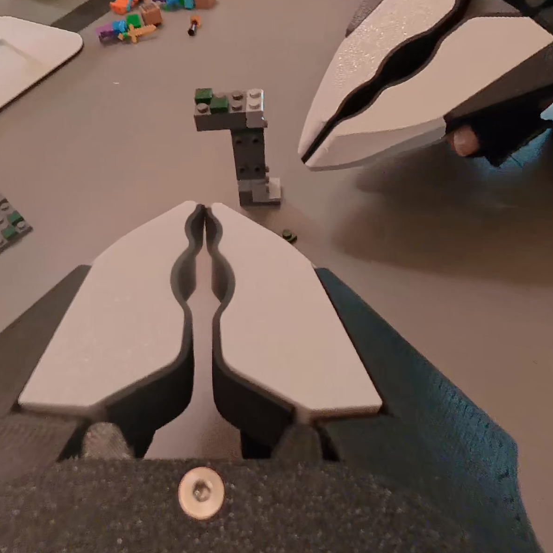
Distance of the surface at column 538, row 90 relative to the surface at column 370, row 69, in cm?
Roughly 5.7 cm in a straight line.
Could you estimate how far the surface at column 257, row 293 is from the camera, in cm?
Looks like 8.9 cm.
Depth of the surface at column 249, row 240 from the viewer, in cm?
I'd say 10.5 cm.
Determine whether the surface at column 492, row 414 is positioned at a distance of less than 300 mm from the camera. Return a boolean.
True
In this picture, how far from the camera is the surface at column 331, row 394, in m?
Depth: 0.071 m.
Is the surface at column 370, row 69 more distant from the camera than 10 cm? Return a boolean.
True
